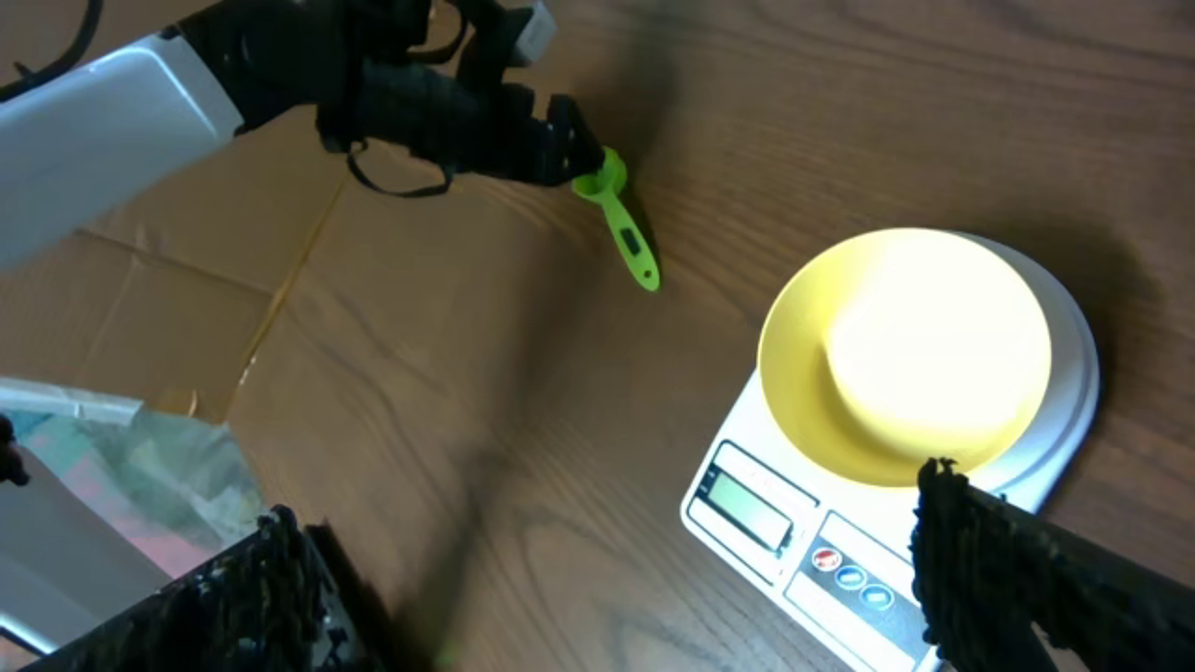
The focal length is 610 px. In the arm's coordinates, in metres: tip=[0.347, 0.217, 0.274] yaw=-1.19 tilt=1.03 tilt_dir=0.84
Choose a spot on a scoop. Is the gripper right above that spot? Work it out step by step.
Scoop: pixel (600, 185)
Going straight down, the gripper lands at: (925, 602)
Gap right in the picture ≈ -0.162 m
Gap up in the picture ≈ 0.303 m
Picture right, in the arm's axes = (cos(yaw), sin(yaw)) = (cos(-1.19), sin(-1.19)) = (0.372, -0.928)
Picture up, in the arm's axes = (-sin(yaw), cos(yaw)) = (0.928, 0.372)
Move = gap right × picture right + gap up × picture up = -0.162 × (0.372, -0.928) + 0.303 × (0.928, 0.372) = (0.221, 0.263) m
Target = tip + move = (0.347, 0.217) + (0.221, 0.263) = (0.568, 0.480) m
Length of the move = √(0.221² + 0.263²) = 0.344 m
Lined up (within 0.02 m)? 0.344 ≥ 0.02, so no
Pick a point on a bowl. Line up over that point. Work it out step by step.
Bowl: pixel (906, 336)
Going straight down, the gripper lands at: (925, 602)
Gap right in the picture ≈ 0.025 m (measured in the arm's xy plane; from this camera angle, the point appears left of the landing spot)
Gap up in the picture ≈ 0.119 m
Picture right, in the arm's axes = (cos(yaw), sin(yaw)) = (cos(-1.19), sin(-1.19)) = (0.372, -0.928)
Picture up, in the arm's axes = (-sin(yaw), cos(yaw)) = (0.928, 0.372)
Move = gap right × picture right + gap up × picture up = 0.025 × (0.372, -0.928) + 0.119 × (0.928, 0.372) = (0.120, 0.021) m
Target = tip + move = (0.347, 0.217) + (0.120, 0.021) = (0.467, 0.238) m
Length of the move = √(0.120² + 0.021²) = 0.122 m
Lined up to begin with (within 0.02 m)? 0.122 ≥ 0.02, so no
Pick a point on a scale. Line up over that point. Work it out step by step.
Scale: pixel (807, 529)
Going straight down, the gripper lands at: (925, 602)
Gap right in the picture ≈ -0.048 m
Gap up in the picture ≈ 0.037 m
Picture right, in the arm's axes = (cos(yaw), sin(yaw)) = (cos(-1.19), sin(-1.19)) = (0.372, -0.928)
Picture up, in the arm's axes = (-sin(yaw), cos(yaw)) = (0.928, 0.372)
Move = gap right × picture right + gap up × picture up = -0.048 × (0.372, -0.928) + 0.037 × (0.928, 0.372) = (0.016, 0.058) m
Target = tip + move = (0.347, 0.217) + (0.016, 0.058) = (0.363, 0.275) m
Length of the move = √(0.016² + 0.058²) = 0.060 m
Lined up to begin with (within 0.02 m)? 0.060 ≥ 0.02, so no
